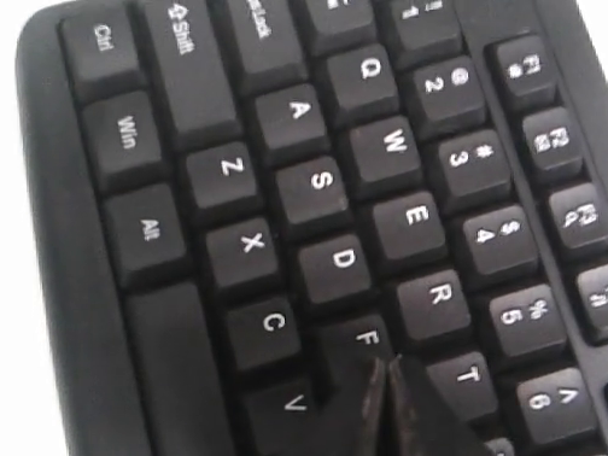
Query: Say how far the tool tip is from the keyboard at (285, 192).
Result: The distance separating the keyboard at (285, 192) from the fingertips is 0.058 m.
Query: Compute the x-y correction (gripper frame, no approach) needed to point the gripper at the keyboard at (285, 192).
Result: In the end effector's frame, pointing the fingers straight at the keyboard at (285, 192) calls for a shift of 0.023 m to the left and 0.041 m up.
